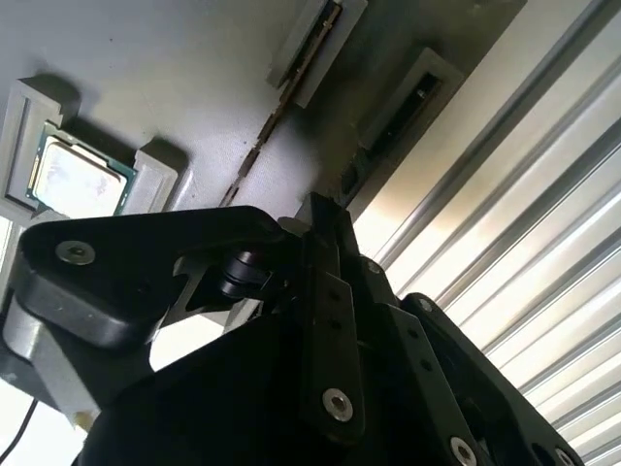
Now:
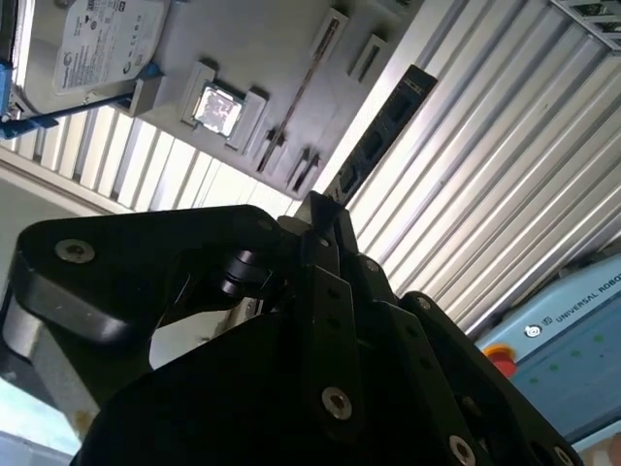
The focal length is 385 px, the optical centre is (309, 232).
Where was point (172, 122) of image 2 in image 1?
out of view
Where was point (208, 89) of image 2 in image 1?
[52, 143]
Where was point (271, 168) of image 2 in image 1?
hidden
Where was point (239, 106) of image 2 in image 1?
[121, 179]
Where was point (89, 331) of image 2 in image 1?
on the gripper
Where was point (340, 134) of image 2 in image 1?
hidden
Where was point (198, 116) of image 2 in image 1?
[38, 194]
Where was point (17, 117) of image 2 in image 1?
out of view
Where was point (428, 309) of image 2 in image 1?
on the gripper
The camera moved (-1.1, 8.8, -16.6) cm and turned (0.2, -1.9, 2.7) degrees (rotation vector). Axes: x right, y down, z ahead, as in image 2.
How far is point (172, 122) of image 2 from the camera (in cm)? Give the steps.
Match in image 1: out of view, so can't triangulate
Depth ≈ 33.9 cm
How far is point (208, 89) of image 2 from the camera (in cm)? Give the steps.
Match in image 1: (52, 143)
Lens distortion: small
Without the rotation = (52, 143) rotated by (-0.2, 1.9, -2.7) degrees = (66, 158)
Disparity in x = 66 - 208 = -142 px
Pixels from centre = 66 - 309 = -243 px
Depth = (focal length * move right - pixels from centre * move ahead) / disparity = (385 * (-1.1) - (-243) * (-16.6)) / (-142) = (-423.5 - 4033.8) / (-142) = -4457.3 / (-142) = 31.4 cm
